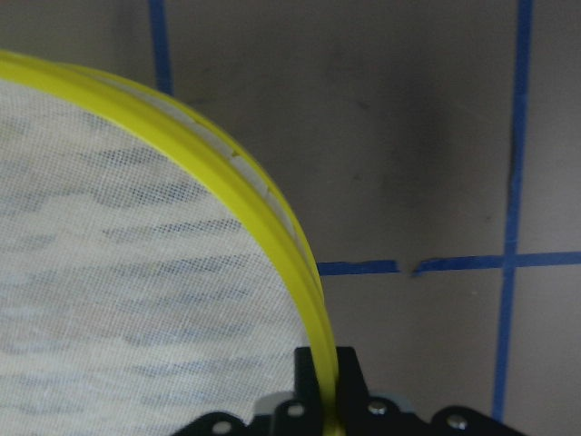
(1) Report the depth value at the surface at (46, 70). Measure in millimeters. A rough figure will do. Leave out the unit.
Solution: 104
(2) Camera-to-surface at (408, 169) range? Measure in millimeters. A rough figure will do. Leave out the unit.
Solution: 283
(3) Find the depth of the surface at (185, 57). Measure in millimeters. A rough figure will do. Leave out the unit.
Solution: 264
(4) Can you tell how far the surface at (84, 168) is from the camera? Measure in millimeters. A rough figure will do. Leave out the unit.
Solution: 138
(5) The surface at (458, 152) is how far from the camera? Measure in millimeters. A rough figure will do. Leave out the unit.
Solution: 281
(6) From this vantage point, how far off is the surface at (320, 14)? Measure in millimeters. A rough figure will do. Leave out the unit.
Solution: 260
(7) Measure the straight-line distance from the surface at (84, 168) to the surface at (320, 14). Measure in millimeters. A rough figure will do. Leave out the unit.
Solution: 184
